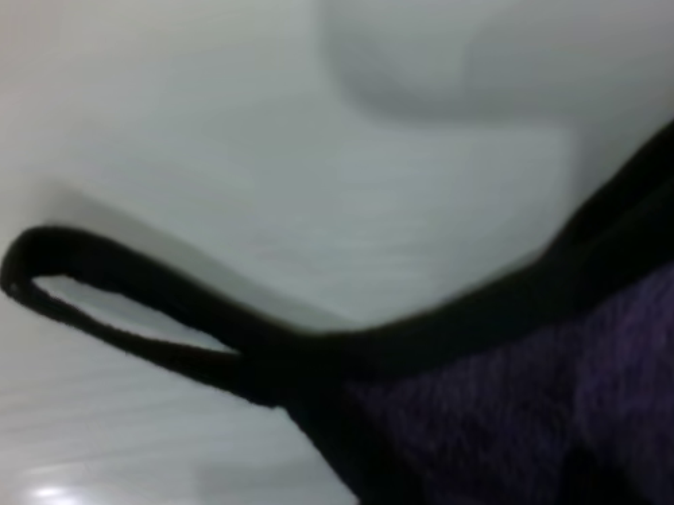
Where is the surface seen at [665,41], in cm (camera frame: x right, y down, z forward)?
(4.5, -2.9, 11.5)

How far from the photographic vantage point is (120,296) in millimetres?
124

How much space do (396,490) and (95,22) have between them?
0.082 m

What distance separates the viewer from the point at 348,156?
119mm

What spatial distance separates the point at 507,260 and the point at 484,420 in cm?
2.4

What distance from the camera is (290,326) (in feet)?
0.408

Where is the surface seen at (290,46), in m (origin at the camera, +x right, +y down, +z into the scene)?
(-0.007, -0.029, 0.118)

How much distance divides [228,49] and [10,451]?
0.072 m

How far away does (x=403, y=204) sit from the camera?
0.394ft

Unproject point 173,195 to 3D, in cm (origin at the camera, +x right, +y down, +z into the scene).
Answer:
(-2.4, -0.8, 12.2)

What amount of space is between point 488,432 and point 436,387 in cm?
1.0

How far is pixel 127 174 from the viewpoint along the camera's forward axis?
0.399ft

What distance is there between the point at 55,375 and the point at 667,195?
9.5 centimetres

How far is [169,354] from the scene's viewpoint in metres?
0.126

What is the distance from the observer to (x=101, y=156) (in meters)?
0.122

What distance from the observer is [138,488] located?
0.129 m

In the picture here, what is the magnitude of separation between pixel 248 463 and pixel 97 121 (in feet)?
0.186

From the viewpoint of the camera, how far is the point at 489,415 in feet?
0.400
